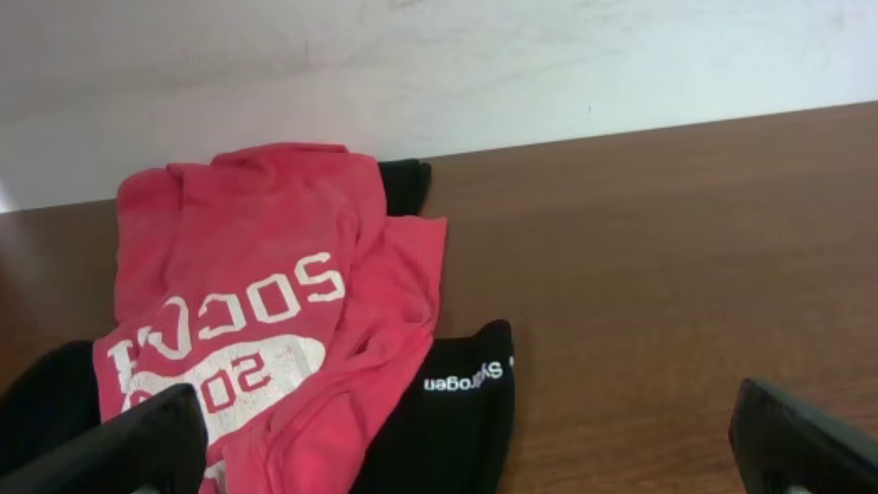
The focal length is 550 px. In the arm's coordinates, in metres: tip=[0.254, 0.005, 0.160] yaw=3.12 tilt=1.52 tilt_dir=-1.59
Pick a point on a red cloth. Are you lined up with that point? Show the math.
Red cloth: at (278, 281)
Spot straight below the gripper: below the picture
Gap right in the picture ≈ -0.151 m
Gap up in the picture ≈ 0.249 m
Picture right, in the arm's axes = (cos(yaw), sin(yaw)) = (cos(3.12), sin(3.12)) = (-1.000, 0.022)
Picture up, in the arm's axes = (-sin(yaw), cos(yaw)) = (-0.022, -1.000)
Move = gap right × picture right + gap up × picture up = -0.151 × (-1.000, 0.022) + 0.249 × (-0.022, -1.000) = (0.146, -0.252) m
Target = tip + move = (0.254, 0.005) + (0.146, -0.252) = (0.400, -0.247) m
Distance to move = √(0.146² + (-0.252)²) = 0.291 m
Lined up (within 0.02 m)? 0.291 ≥ 0.02, so no
